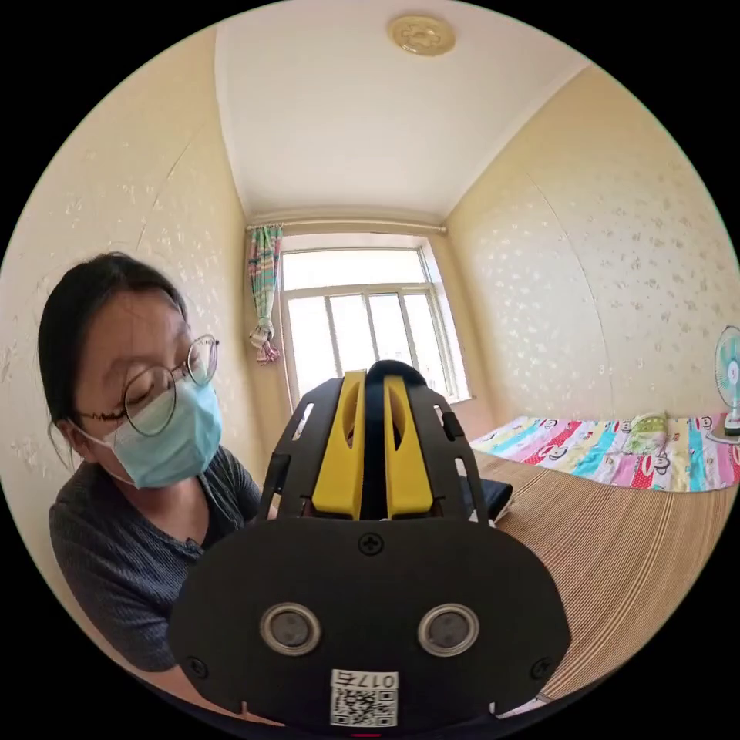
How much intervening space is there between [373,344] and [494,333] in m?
1.610

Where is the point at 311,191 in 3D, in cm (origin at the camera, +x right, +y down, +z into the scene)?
(-73.9, -239.8, 202.4)

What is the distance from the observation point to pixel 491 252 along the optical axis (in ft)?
7.078

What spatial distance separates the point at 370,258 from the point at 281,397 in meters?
2.266

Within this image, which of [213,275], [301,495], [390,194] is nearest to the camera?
[301,495]

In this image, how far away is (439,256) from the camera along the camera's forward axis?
2759mm

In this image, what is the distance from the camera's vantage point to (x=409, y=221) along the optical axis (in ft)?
8.641

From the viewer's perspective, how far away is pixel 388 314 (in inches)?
112.80

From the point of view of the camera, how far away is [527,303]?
1908 millimetres

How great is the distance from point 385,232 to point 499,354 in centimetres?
225.9

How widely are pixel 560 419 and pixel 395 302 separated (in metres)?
2.508

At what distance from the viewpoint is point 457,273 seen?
9.223 feet

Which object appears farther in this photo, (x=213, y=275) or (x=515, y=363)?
(x=515, y=363)

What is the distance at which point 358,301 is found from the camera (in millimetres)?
2764

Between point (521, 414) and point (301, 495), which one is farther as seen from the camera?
point (521, 414)

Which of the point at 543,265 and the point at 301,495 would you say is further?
the point at 543,265

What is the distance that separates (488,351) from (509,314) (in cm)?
63.0

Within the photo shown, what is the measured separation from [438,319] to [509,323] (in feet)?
3.377

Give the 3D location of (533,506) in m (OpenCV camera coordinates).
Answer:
(0.862, 0.654, 0.819)

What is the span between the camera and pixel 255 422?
2.207 metres

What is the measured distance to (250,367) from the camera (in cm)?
228.0

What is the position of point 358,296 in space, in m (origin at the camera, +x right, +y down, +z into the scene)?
(-0.171, -1.165, 2.765)

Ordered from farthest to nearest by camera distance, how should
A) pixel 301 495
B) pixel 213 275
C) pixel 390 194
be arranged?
1. pixel 390 194
2. pixel 213 275
3. pixel 301 495
